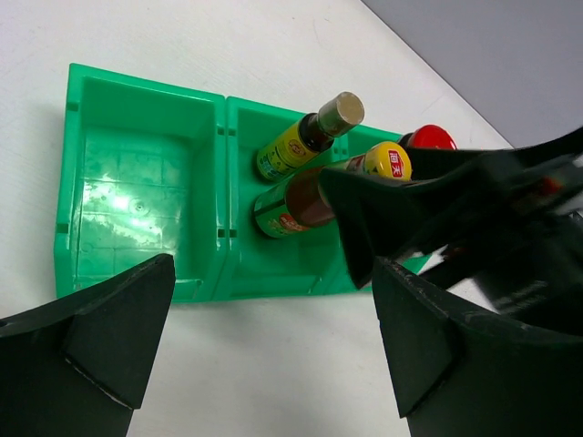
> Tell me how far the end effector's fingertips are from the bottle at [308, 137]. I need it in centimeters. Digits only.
18
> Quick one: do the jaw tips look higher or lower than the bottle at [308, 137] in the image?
lower
